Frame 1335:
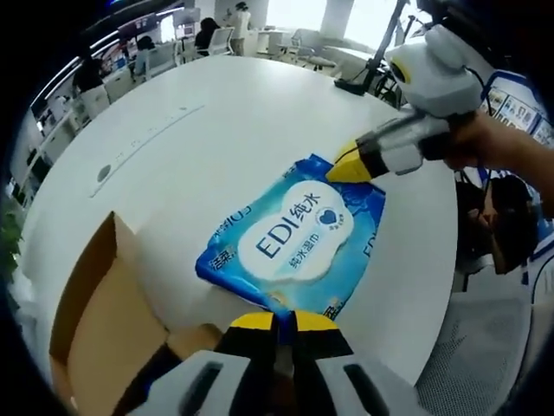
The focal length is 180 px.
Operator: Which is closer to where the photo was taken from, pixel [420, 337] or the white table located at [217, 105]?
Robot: pixel [420, 337]
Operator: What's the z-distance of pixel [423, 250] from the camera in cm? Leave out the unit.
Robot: 20.5
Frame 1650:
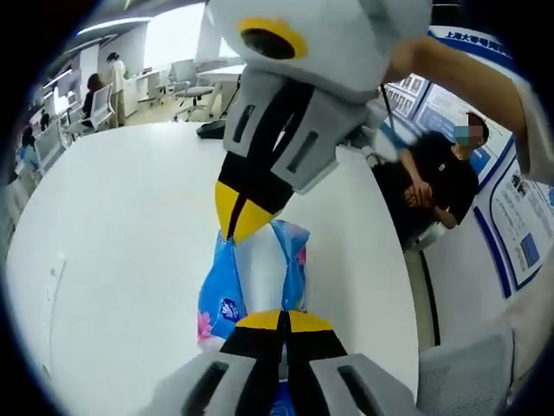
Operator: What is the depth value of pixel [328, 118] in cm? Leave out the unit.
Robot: 8.1
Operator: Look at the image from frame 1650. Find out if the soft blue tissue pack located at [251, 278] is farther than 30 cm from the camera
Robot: no
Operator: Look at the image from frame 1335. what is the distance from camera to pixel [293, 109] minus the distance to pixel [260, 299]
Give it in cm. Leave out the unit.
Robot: 18.4
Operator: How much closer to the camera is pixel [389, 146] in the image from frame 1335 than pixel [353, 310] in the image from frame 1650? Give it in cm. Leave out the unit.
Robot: 7.7
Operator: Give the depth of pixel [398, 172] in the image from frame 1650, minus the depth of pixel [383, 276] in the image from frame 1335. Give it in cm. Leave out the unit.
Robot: 57.0
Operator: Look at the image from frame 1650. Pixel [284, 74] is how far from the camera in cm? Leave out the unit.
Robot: 7.2
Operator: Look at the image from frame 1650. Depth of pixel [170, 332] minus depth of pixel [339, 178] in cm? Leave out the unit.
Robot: -21.8
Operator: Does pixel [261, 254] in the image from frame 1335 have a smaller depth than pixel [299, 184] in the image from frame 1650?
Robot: no
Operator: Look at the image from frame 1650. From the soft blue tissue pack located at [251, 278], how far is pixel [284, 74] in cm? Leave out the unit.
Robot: 19.1
